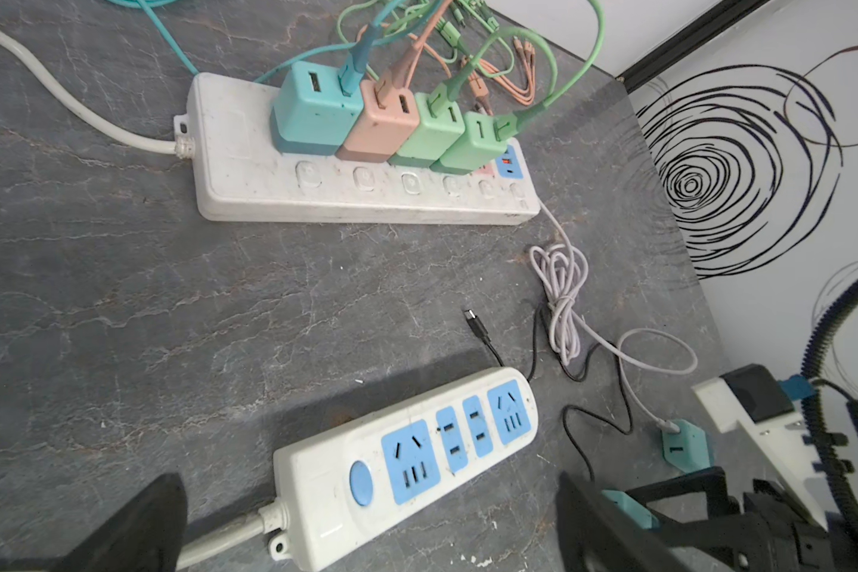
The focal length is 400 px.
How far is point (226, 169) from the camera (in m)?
0.220
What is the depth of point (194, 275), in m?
0.224
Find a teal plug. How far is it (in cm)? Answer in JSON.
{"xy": [313, 111], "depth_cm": 21.5}
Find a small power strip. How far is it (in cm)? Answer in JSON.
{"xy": [358, 476], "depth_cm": 20.7}
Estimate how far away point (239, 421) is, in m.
0.213
